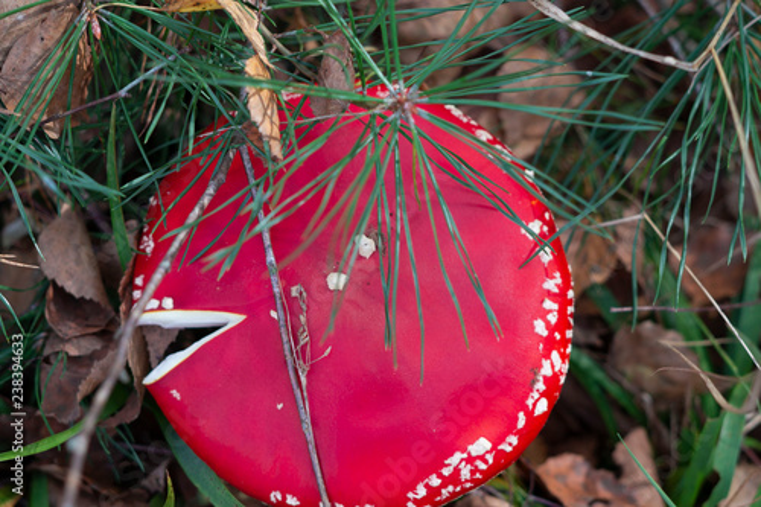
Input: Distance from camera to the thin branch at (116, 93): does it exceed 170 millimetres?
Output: Yes.
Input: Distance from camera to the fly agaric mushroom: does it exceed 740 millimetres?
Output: No.
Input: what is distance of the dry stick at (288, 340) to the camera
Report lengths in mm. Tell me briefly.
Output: The distance between the lens and the dry stick at (288, 340) is 299 millimetres.
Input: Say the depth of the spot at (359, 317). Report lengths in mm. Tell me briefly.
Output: The spot at (359, 317) sits 303 millimetres from the camera.
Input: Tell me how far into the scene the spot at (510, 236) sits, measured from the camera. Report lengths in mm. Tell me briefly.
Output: The depth of the spot at (510, 236) is 313 millimetres.
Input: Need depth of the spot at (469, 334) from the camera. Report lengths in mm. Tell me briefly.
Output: Looking through the camera, the spot at (469, 334) is about 305 millimetres away.
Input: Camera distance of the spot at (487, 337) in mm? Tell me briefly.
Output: The distance between the lens and the spot at (487, 337) is 305 millimetres.
